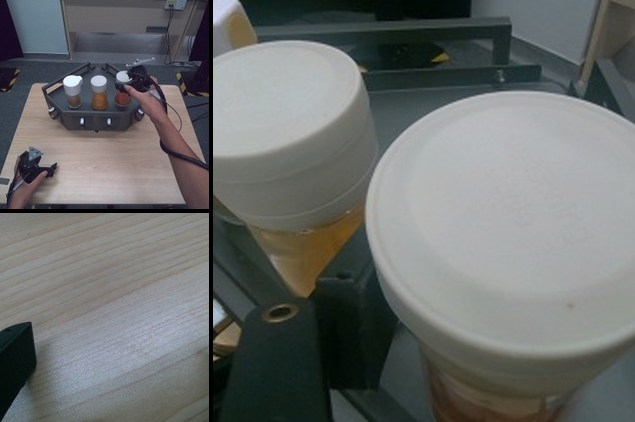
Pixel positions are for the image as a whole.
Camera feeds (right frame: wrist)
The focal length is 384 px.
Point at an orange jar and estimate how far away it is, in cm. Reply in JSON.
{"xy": [272, 132], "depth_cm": 9.6}
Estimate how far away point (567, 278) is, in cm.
5.7
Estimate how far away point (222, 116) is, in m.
0.099
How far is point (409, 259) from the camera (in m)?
0.059
